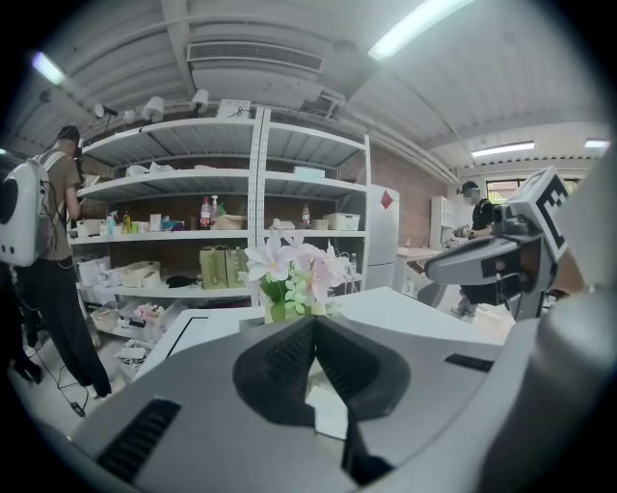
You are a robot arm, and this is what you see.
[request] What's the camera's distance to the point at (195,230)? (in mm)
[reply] 836 millimetres, roughly.
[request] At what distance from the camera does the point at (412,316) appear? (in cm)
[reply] 38.1 centimetres or so.
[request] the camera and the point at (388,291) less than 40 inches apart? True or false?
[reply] true
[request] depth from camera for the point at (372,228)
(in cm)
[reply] 140.9 centimetres.
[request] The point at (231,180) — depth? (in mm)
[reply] The depth is 971 millimetres.
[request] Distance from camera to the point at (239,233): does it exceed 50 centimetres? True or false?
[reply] true
